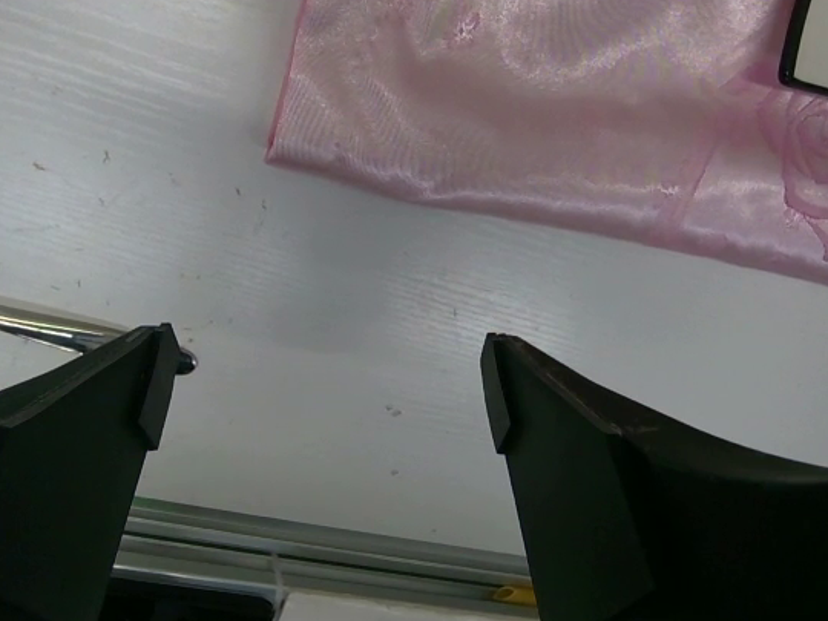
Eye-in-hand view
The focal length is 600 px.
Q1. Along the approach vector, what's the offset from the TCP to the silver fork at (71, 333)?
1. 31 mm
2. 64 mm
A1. 2.

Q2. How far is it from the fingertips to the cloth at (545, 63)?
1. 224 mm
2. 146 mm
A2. 2.

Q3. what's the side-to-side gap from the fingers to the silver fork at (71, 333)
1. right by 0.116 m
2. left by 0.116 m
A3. 2.

